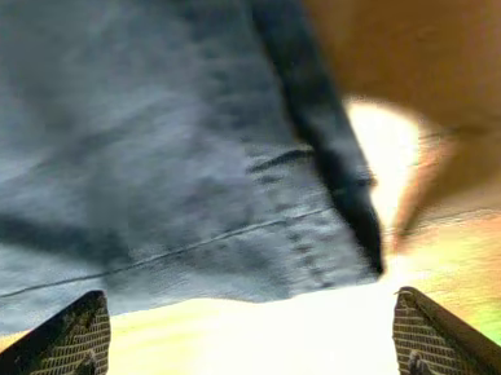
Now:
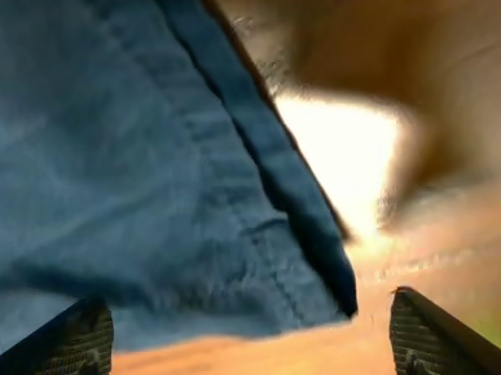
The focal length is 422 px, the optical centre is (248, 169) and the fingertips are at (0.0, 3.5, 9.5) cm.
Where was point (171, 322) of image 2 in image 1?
[153, 280]
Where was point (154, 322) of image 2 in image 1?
[132, 280]
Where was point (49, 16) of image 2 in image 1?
out of view
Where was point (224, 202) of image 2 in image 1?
[229, 129]
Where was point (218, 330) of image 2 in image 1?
[211, 290]
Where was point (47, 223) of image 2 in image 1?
[1, 156]
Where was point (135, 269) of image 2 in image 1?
[111, 216]
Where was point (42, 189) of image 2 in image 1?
out of view
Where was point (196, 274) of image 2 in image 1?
[187, 222]
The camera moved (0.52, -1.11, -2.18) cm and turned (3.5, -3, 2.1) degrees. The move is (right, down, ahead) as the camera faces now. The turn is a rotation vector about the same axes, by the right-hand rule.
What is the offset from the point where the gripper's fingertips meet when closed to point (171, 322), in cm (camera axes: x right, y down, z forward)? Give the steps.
Same point in image 1: (153, 280)
Lens distortion: small, but the parallax is too slight for a reliable depth
Depth by eye: about 13.3 cm
Right of the camera = (x - centre x) * depth / focal length = (171 - 248) * 13.3 / 422 = -2.4 cm
Down from the camera = (y - centre y) * depth / focal length = (322 - 169) * 13.3 / 422 = 4.8 cm
From the fingertips = (right, down, depth) - fingertips = (-2.4, 4.8, 13.3) - (0.0, 3.5, 9.5) = (-2.4, 1.3, 3.8) cm
Between the fingers? no
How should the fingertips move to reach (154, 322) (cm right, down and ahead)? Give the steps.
Same point in image 1: (132, 280)
Lens distortion: small
With the camera's turn undone = (132, 280) rotated by (-3.5, 3, -2.1) degrees = (158, 310)
Disparity in y = 310 - 322 = -12 px
Pixels from centre = 310 - 169 = 141 px
Depth = (focal length * move down - pixels from centre * move ahead) / disparity = (422 * (-1.11) - 141 * (-2.18)) / (-12) = (-468.42 - (-307.38)) / (-12) = -161.04 / (-12) = 13.4 cm
Right of the camera = (x - centre x) * depth / focal length = (154 - 248) * 13.4 / 422 = -3.0 cm
Down from the camera = (y - centre y) * depth / focal length = (322 - 169) * 13.4 / 422 = 4.9 cm
From the fingertips = (right, down, depth) - fingertips = (-3.0, 4.9, 13.4) - (0.0, 3.5, 9.5) = (-3.0, 1.4, 3.9) cm
Between the fingers? no
